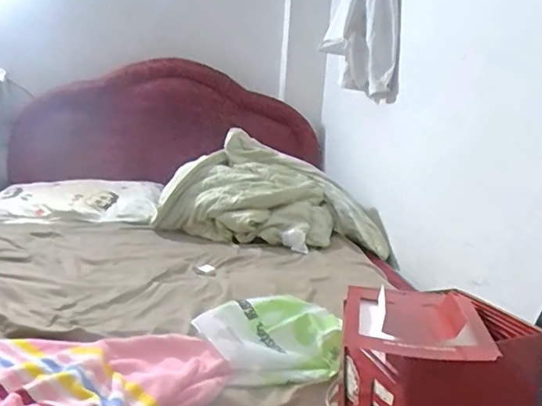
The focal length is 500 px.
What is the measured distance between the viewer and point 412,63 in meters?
1.721

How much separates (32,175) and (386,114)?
1594 mm

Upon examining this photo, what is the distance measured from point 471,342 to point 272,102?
2.109 m

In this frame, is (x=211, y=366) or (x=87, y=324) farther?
(x=87, y=324)

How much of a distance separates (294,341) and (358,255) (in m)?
0.627

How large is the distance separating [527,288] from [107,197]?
1551 mm

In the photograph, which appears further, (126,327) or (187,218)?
(187,218)

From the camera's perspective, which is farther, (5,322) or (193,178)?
(193,178)

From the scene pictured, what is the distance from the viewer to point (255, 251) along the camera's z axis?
5.652 ft

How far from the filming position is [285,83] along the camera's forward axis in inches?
98.44

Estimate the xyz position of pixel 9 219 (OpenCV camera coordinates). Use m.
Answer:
(-0.982, 0.063, 1.896)

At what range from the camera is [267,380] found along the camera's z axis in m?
1.002

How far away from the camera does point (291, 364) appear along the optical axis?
103.5 centimetres

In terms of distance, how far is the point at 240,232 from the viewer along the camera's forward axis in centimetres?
178.8

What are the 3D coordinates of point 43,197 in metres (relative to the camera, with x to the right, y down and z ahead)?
(-0.914, -0.020, 2.027)

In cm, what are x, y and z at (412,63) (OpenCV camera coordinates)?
(48.5, -47.8, 172.2)

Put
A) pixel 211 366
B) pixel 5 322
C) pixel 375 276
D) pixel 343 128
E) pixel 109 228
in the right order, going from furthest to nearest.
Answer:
pixel 343 128
pixel 109 228
pixel 375 276
pixel 5 322
pixel 211 366

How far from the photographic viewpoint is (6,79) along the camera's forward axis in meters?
2.237

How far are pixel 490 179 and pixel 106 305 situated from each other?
46.01 inches

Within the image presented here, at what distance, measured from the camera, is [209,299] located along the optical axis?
1.359m

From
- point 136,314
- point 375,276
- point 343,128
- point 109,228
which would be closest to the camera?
point 136,314

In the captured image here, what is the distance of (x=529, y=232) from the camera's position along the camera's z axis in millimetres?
1383

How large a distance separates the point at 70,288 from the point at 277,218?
0.739 meters
